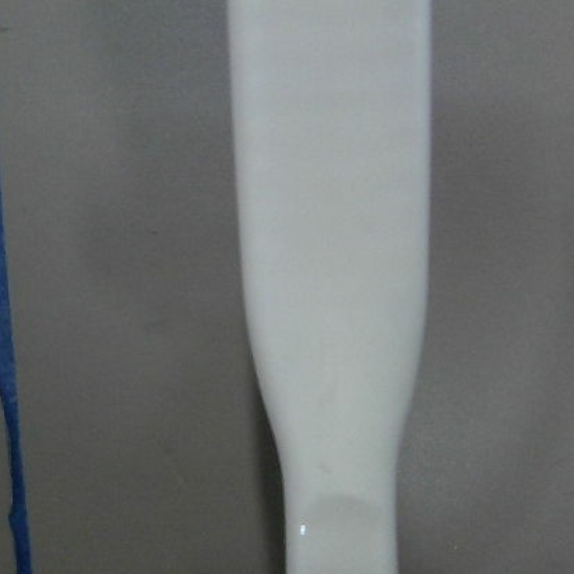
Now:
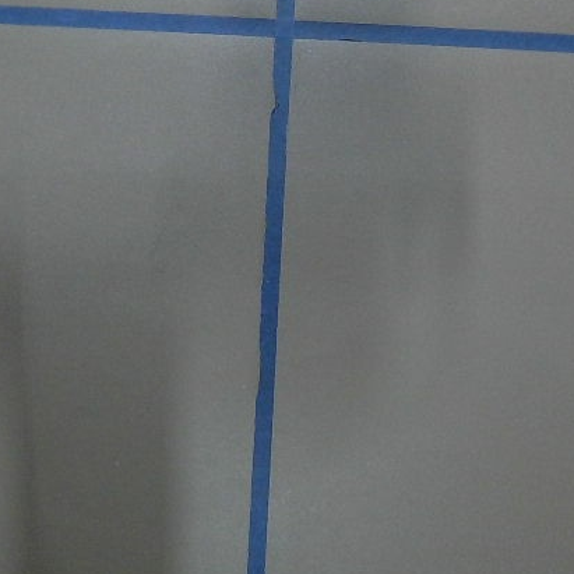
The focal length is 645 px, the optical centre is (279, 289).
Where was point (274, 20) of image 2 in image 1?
out of view
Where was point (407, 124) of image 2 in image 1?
out of view
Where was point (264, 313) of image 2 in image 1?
out of view
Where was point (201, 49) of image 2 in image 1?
out of view
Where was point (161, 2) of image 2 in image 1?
out of view
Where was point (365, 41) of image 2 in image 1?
out of view
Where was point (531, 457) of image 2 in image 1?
out of view
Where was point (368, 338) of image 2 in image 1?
out of view
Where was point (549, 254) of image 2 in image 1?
out of view
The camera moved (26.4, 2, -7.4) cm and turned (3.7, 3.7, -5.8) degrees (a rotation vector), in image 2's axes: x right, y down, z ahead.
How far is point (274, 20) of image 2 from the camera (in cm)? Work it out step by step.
In image 1: out of view, so can't triangulate
Depth by eye ≈ 35.7 cm
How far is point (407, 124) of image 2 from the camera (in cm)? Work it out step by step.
In image 1: out of view, so can't triangulate
Depth by eye ≈ 35.9 cm
